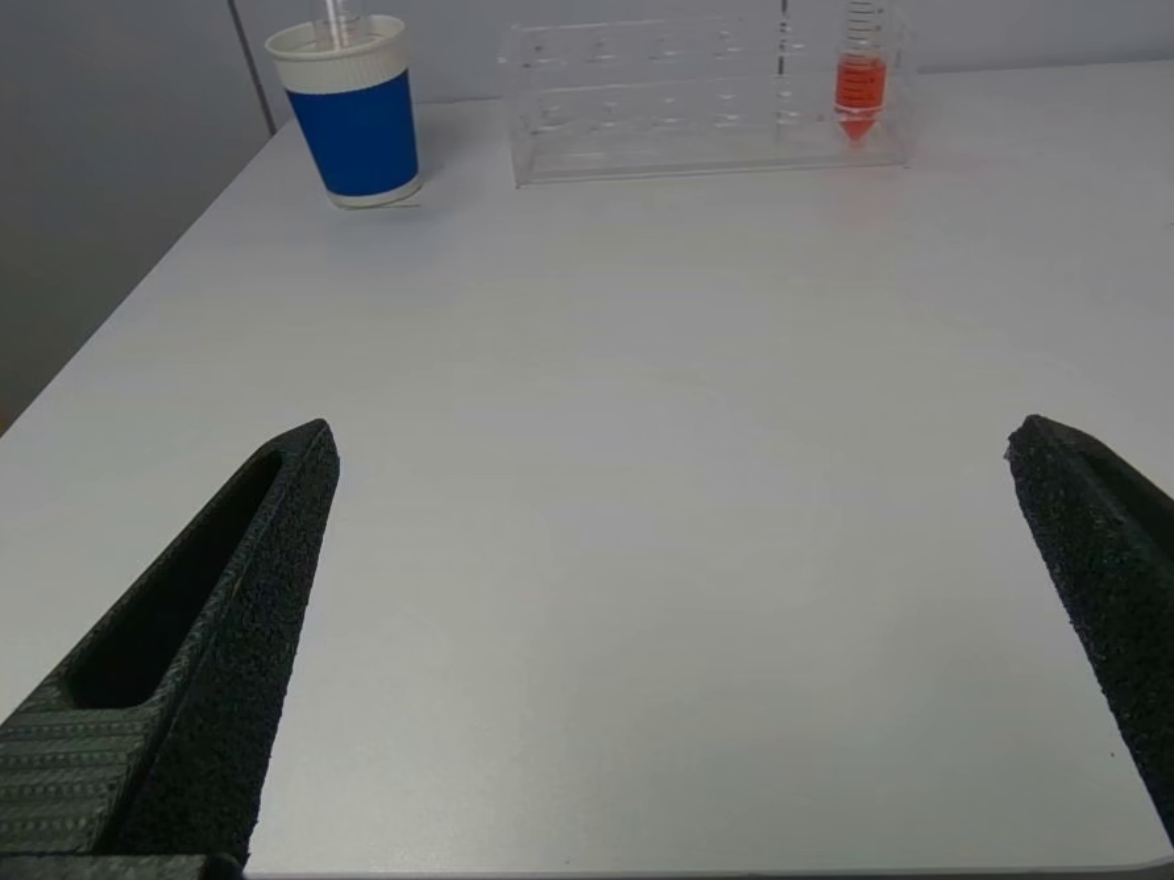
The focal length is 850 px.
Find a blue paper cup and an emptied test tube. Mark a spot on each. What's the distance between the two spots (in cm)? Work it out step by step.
Blue paper cup: pixel (349, 83), depth: about 46.5 cm
Emptied test tube: pixel (865, 74), depth: about 48.3 cm
Difference in the image plane: about 28.9 cm
Depth difference = 48.3 - 46.5 = 1.8 cm
Total distance = sqrt(difference in the image plane^2 + depth difference^2) = sqrt(28.9^2 + 1.8^2) = 29.0 cm
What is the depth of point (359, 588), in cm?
28.2
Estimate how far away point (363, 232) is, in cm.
49.5
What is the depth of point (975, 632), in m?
0.249
